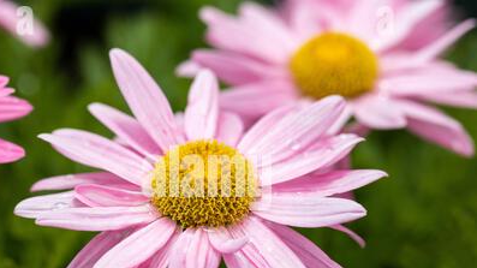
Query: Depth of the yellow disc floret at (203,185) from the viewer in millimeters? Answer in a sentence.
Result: The yellow disc floret at (203,185) appears at a camera distance of 234 mm.
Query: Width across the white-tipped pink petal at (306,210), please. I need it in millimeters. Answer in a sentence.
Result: The breadth of the white-tipped pink petal at (306,210) is about 5 mm.
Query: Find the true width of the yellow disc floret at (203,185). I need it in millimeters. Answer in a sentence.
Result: The yellow disc floret at (203,185) measures 20 mm across.
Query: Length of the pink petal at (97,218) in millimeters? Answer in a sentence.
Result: The overall length of the pink petal at (97,218) works out to 22 mm.
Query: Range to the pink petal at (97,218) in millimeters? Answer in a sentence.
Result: The range from the camera to the pink petal at (97,218) is 222 mm.
